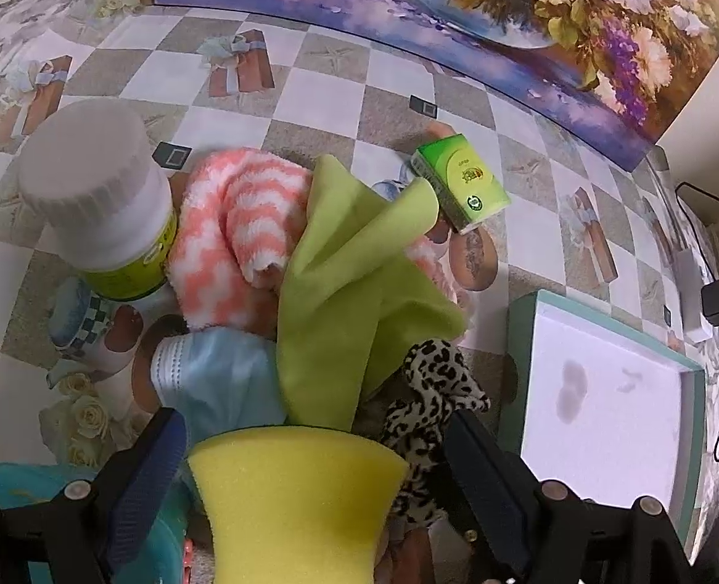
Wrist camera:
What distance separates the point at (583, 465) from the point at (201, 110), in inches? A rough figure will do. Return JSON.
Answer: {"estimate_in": 15}
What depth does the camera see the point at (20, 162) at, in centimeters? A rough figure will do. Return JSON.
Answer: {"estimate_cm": 8}
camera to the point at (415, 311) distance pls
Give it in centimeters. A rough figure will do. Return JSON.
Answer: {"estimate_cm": 18}
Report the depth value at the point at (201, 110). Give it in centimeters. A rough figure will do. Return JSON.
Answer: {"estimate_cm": 23}
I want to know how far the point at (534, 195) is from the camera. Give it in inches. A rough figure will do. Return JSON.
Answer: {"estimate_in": 11}
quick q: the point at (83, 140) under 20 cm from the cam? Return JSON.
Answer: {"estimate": true}
